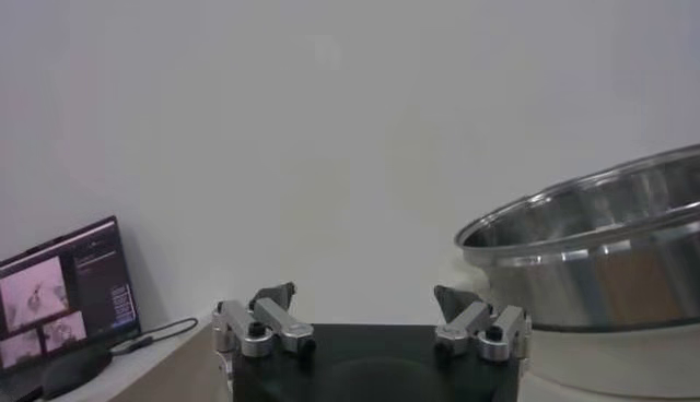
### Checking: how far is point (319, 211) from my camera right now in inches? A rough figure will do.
30

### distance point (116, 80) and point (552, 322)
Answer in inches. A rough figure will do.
38

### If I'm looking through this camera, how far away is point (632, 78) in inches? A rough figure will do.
25

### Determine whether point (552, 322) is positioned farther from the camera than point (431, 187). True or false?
false

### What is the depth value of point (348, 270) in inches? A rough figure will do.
29

